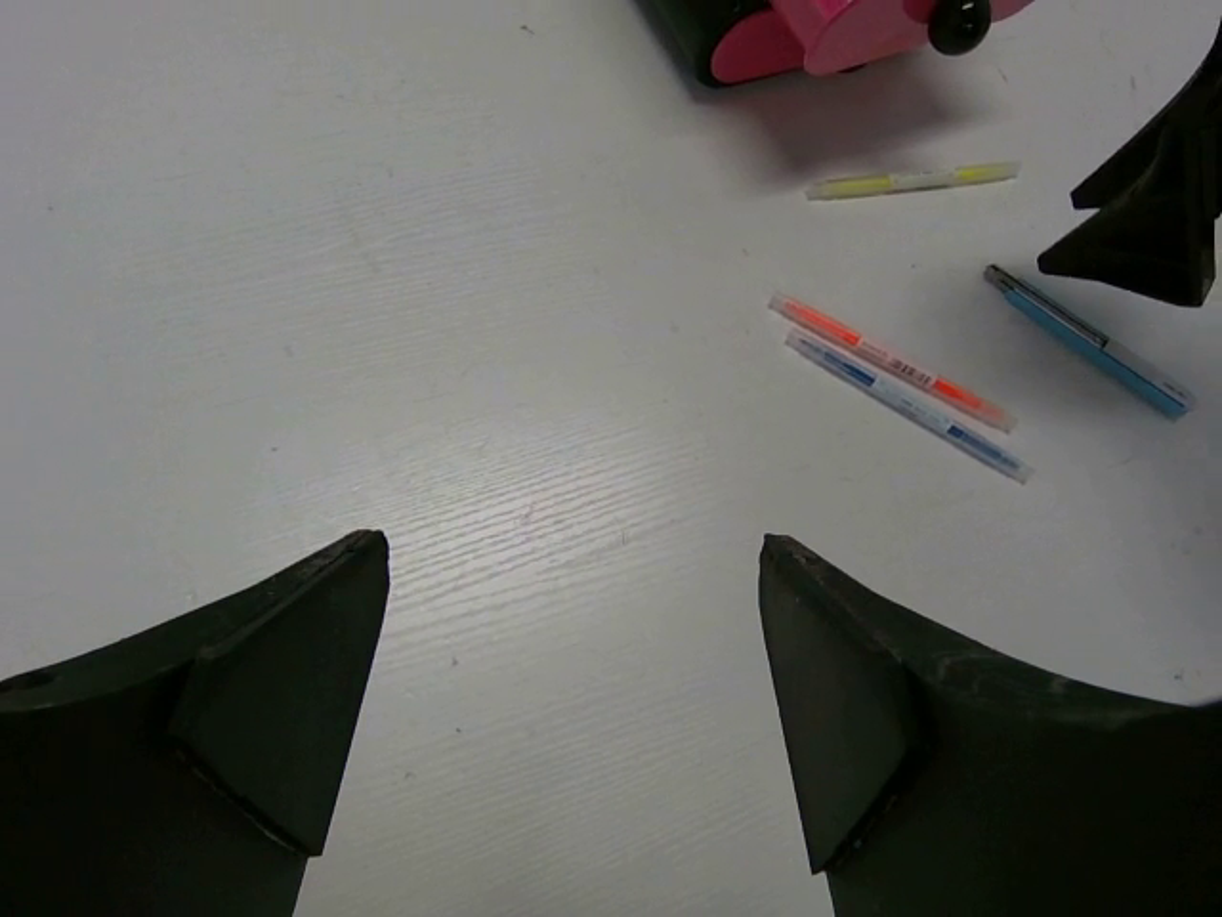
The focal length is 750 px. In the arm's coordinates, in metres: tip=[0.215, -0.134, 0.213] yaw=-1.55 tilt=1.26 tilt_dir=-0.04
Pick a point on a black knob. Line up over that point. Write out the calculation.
Black knob: pixel (961, 33)
Spot straight below the gripper: (503, 666)
Error right in the picture ≈ 0.216 m
Error up in the picture ≈ 0.313 m
Picture right, in the arm's axes = (cos(yaw), sin(yaw)) = (cos(-1.55), sin(-1.55)) = (0.021, -1.000)
Picture up, in the arm's axes = (-sin(yaw), cos(yaw)) = (1.000, 0.021)
Move = error right × picture right + error up × picture up = 0.216 × (0.021, -1.000) + 0.313 × (1.000, 0.021) = (0.318, -0.209) m
Goal = tip + move = (0.215, -0.134) + (0.318, -0.209) = (0.533, -0.343) m
Length of the move = √(0.318² + (-0.209)²) = 0.381 m
Already lined up (within 0.02 m)? 0.381 ≥ 0.02, so no
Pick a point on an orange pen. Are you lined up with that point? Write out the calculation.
Orange pen: pixel (799, 314)
Spot straight below the gripper: (503, 666)
Error right in the picture ≈ 0.156 m
Error up in the picture ≈ 0.195 m
Picture right, in the arm's axes = (cos(yaw), sin(yaw)) = (cos(-1.55), sin(-1.55)) = (0.021, -1.000)
Picture up, in the arm's axes = (-sin(yaw), cos(yaw)) = (1.000, 0.021)
Move = error right × picture right + error up × picture up = 0.156 × (0.021, -1.000) + 0.195 × (1.000, 0.021) = (0.198, -0.152) m
Goal = tip + move = (0.215, -0.134) + (0.198, -0.152) = (0.413, -0.286) m
Length of the move = √(0.198² + (-0.152)²) = 0.250 m
Lined up (within 0.02 m)? 0.250 ≥ 0.02, so no
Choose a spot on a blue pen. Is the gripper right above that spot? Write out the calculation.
Blue pen: pixel (1083, 339)
Spot straight below the gripper: (503, 666)
Error right in the picture ≈ 0.333 m
Error up in the picture ≈ 0.193 m
Picture right, in the arm's axes = (cos(yaw), sin(yaw)) = (cos(-1.55), sin(-1.55)) = (0.021, -1.000)
Picture up, in the arm's axes = (-sin(yaw), cos(yaw)) = (1.000, 0.021)
Move = error right × picture right + error up × picture up = 0.333 × (0.021, -1.000) + 0.193 × (1.000, 0.021) = (0.200, -0.329) m
Goal = tip + move = (0.215, -0.134) + (0.200, -0.329) = (0.415, -0.463) m
Length of the move = √(0.200² + (-0.329)²) = 0.385 m
Lined up (within 0.02 m)? 0.385 ≥ 0.02, so no
